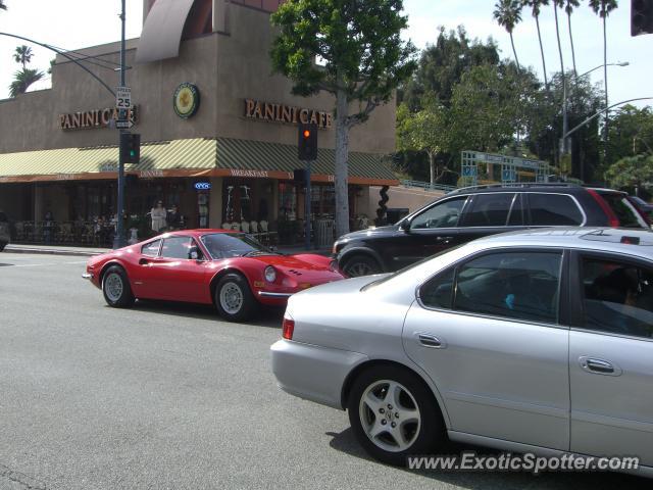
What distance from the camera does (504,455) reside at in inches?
167

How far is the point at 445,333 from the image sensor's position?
396 centimetres

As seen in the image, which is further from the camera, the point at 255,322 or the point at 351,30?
the point at 351,30

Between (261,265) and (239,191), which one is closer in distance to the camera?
(261,265)

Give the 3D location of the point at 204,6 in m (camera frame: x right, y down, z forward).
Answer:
(-4.57, -8.93, 24.59)

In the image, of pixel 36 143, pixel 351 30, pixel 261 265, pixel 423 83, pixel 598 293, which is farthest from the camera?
pixel 423 83

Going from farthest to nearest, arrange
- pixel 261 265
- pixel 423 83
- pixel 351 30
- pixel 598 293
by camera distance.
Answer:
1. pixel 423 83
2. pixel 351 30
3. pixel 261 265
4. pixel 598 293

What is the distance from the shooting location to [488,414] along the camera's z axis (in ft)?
12.6

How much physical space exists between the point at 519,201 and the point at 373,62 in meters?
13.8

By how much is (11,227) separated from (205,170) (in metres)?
12.9

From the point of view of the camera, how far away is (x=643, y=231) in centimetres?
437

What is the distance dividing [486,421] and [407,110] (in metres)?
53.4

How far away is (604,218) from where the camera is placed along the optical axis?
27.0ft

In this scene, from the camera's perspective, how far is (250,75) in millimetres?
24234

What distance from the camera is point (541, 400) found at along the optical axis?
12.0 feet

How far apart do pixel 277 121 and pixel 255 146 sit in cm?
172

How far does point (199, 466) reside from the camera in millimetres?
4293

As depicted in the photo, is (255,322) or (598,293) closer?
(598,293)

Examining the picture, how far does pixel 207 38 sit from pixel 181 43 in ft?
4.19

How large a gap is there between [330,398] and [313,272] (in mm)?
4856

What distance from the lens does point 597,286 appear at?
3.75 m

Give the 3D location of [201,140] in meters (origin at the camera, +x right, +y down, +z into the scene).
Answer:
(-4.49, -3.76, 23.56)

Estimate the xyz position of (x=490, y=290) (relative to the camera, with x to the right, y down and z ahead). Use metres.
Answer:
(1.01, 0.28, 4.05)
